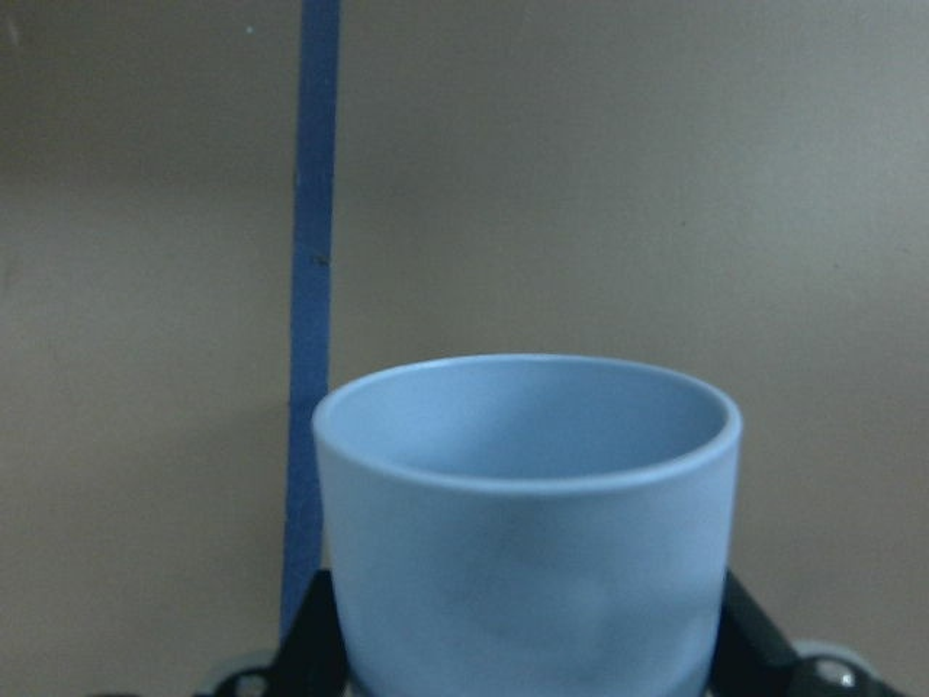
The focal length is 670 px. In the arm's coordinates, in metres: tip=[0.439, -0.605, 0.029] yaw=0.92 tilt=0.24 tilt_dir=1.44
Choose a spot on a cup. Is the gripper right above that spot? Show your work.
Cup: pixel (527, 508)
Spot straight below the gripper: (517, 593)
Offset right in the picture ~ -0.008 m
Offset up in the picture ~ 0.029 m
Picture right, in the arm's axes = (cos(yaw), sin(yaw)) = (cos(0.92), sin(0.92)) = (0.606, 0.796)
Picture up, in the arm's axes = (-sin(yaw), cos(yaw)) = (-0.796, 0.606)
Move = offset right * picture right + offset up * picture up = -0.008 * (0.606, 0.796) + 0.029 * (-0.796, 0.606) = (-0.028, 0.011) m
Goal = tip + move = (0.439, -0.605) + (-0.028, 0.011) = (0.411, -0.594) m
Distance to move = sqrt((-0.028)**2 + 0.011**2) = 0.030 m
Lined up (within 0.02 m)? 0.030 >= 0.02, so no
